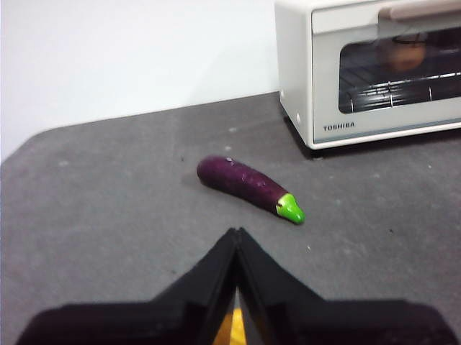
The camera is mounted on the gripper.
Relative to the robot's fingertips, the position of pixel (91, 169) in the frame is higher.
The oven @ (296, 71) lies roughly 14.7 inches from the fingertips.
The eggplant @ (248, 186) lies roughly 10.1 inches from the fingertips.
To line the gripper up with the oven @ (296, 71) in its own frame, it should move 3.2 inches right and 1.8 inches up.
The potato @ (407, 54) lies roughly 14.7 inches from the fingertips.
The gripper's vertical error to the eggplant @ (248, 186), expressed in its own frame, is 3.0 inches down.
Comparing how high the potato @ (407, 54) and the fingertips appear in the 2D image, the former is higher.
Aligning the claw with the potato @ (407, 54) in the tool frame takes 7.9 inches right and 2.6 inches up.
